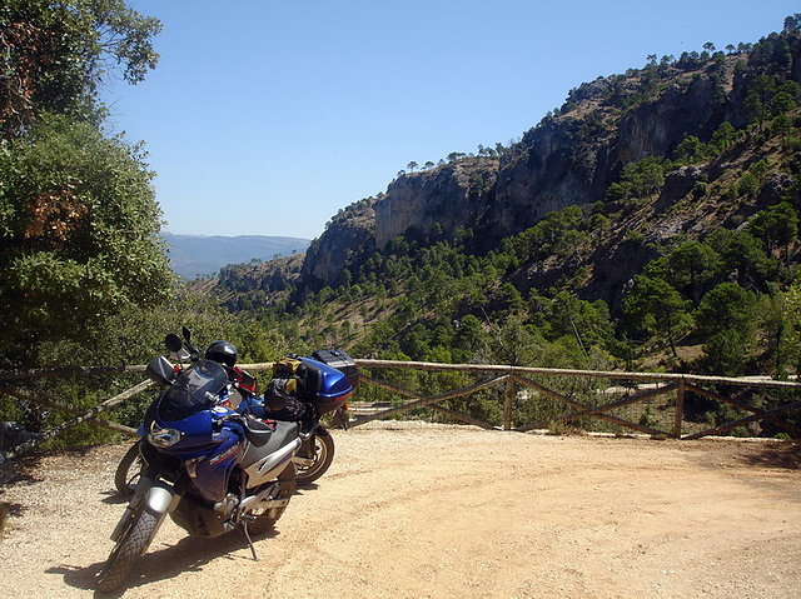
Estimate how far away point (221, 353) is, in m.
5.410
